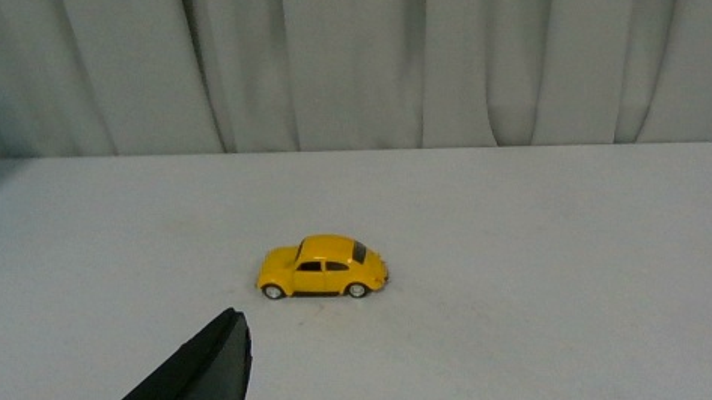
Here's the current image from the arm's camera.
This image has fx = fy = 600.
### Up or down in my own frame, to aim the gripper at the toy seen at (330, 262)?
down

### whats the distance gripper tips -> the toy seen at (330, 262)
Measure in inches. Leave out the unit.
14.3

